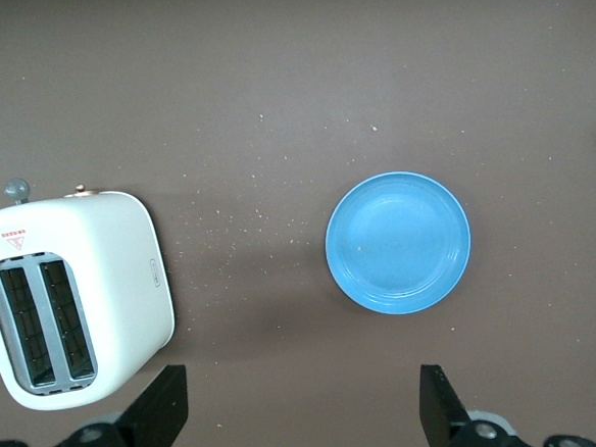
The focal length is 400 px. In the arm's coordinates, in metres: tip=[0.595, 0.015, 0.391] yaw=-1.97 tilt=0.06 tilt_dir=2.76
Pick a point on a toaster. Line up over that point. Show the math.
Toaster: pixel (77, 296)
Spot straight below the gripper: (322, 225)
Error right in the picture ≈ -0.246 m
Error up in the picture ≈ -0.043 m
Picture right, in the arm's axes = (cos(yaw), sin(yaw)) = (cos(-1.97), sin(-1.97)) = (-0.389, -0.921)
Picture up, in the arm's axes = (-sin(yaw), cos(yaw)) = (0.921, -0.389)
Move = error right × picture right + error up × picture up = -0.246 × (-0.389, -0.921) + (-0.043) × (0.921, -0.389) = (0.056, 0.243) m
Goal = tip + move = (0.595, 0.015) + (0.056, 0.243) = (0.651, 0.258) m
Length of the move = √(0.056² + 0.243²) = 0.249 m
Lined up before moving (within 0.02 m)? 0.249 ≥ 0.02, so no
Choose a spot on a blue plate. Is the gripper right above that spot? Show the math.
Blue plate: pixel (397, 242)
Spot straight below the gripper: (322, 225)
Error right in the picture ≈ 0.105 m
Error up in the picture ≈ -0.024 m
Picture right, in the arm's axes = (cos(yaw), sin(yaw)) = (cos(-1.97), sin(-1.97)) = (-0.389, -0.921)
Picture up, in the arm's axes = (-sin(yaw), cos(yaw)) = (0.921, -0.389)
Move = error right × picture right + error up × picture up = 0.105 × (-0.389, -0.921) + (-0.024) × (0.921, -0.389) = (-0.063, -0.087) m
Goal = tip + move = (0.595, 0.015) + (-0.063, -0.087) = (0.532, -0.072) m
Length of the move = √((-0.063)² + (-0.087)²) = 0.107 m
Lined up (within 0.02 m)? 0.107 ≥ 0.02, so no
